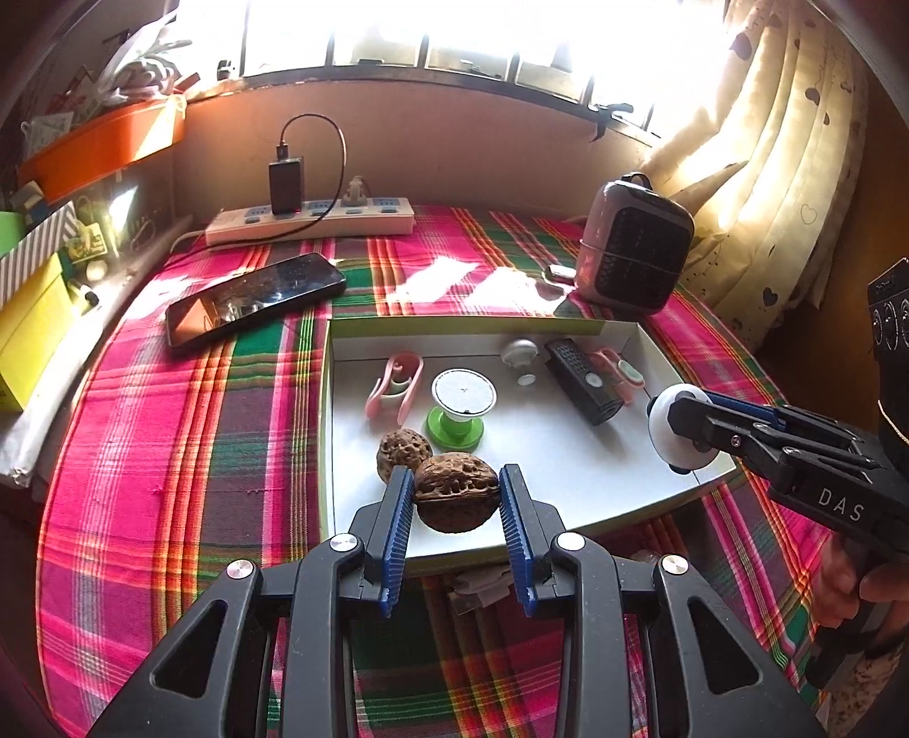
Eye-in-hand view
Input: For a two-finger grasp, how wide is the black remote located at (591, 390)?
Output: It measures about 2.6 centimetres.
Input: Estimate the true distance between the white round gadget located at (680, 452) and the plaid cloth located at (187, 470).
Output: Just about 25.9 centimetres.
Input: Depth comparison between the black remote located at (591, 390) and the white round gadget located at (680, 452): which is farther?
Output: That's the black remote.
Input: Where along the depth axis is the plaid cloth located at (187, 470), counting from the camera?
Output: Roughly 15.1 centimetres from the viewpoint.
